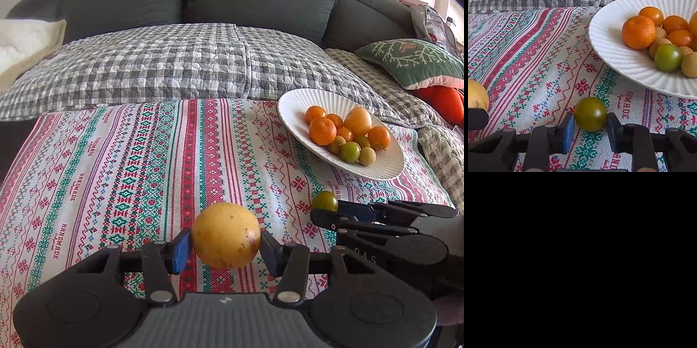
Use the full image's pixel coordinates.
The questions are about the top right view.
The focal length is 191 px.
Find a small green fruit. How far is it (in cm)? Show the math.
Position in the image: (590, 113)
Edge pixels: (587, 97), (594, 132)
Size in the image = sqrt((594 - 587)**2 + (132 - 97)**2) = 36 px
True size ~ 2.7 cm
Distance = focal length * true size / size in the image = 191 * 2.7 / 36 = 14.3 cm
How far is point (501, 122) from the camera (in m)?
0.171
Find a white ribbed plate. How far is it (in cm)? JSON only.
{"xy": [617, 57], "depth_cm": 18.1}
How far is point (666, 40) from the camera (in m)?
0.193
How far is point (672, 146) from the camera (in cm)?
7.5
